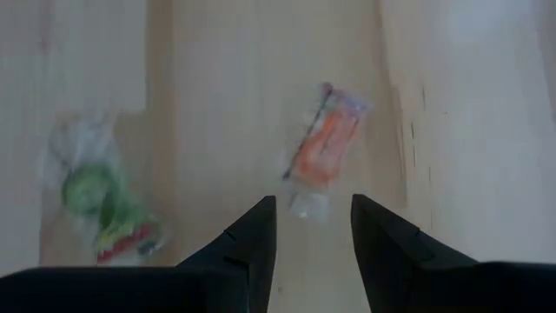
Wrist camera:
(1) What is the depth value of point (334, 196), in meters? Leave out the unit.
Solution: 0.152
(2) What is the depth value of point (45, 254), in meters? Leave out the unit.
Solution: 0.127
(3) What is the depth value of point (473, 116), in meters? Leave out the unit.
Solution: 0.173
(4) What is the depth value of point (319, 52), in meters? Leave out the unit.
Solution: 0.163
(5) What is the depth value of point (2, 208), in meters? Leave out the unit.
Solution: 0.127
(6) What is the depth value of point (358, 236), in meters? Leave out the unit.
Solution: 0.091
